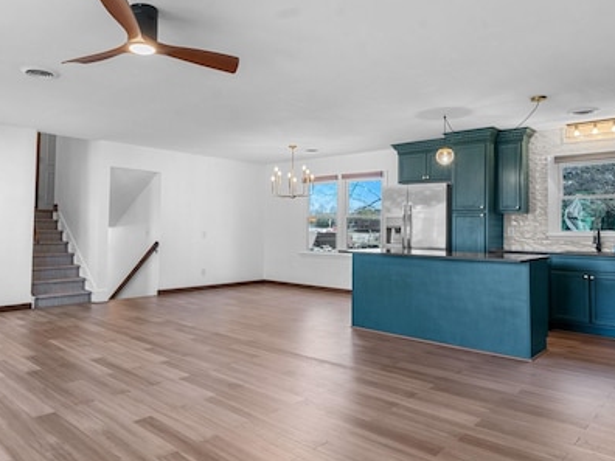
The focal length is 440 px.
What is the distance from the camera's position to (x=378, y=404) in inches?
120

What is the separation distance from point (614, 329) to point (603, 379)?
1.84 meters

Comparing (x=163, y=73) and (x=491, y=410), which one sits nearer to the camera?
(x=491, y=410)

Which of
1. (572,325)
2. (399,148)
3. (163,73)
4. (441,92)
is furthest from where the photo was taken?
(399,148)

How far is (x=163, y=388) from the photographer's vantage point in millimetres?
3105

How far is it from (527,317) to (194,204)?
5891mm

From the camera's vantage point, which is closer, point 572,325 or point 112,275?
point 572,325

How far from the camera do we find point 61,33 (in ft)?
9.60

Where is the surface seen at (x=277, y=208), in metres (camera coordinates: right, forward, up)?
(-0.70, 9.45, 0.46)

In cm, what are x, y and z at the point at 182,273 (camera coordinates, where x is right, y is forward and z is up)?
(-238, 802, -83)

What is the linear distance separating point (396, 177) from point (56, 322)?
224 inches

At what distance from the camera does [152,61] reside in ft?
11.6

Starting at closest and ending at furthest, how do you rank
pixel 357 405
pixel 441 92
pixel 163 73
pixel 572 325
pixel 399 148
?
pixel 357 405 < pixel 163 73 < pixel 441 92 < pixel 572 325 < pixel 399 148

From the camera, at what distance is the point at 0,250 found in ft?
18.2

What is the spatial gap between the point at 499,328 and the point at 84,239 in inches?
239

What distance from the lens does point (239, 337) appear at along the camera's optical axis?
4.72 m

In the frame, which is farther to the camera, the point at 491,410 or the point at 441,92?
the point at 441,92

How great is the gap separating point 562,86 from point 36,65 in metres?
4.76

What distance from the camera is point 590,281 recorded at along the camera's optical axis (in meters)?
5.54

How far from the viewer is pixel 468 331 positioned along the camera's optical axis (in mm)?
4606

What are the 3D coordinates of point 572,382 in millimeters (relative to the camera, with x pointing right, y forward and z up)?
(2070, 3762, -1217)

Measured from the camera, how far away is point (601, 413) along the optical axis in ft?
10.3

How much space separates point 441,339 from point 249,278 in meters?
5.31
